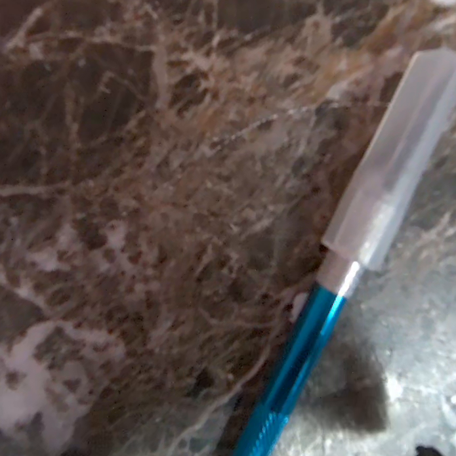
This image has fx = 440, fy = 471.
To fit around the protective cap, the fingers should spread 1 centimeter.
The camera is separated from the protective cap by 9 centimeters.
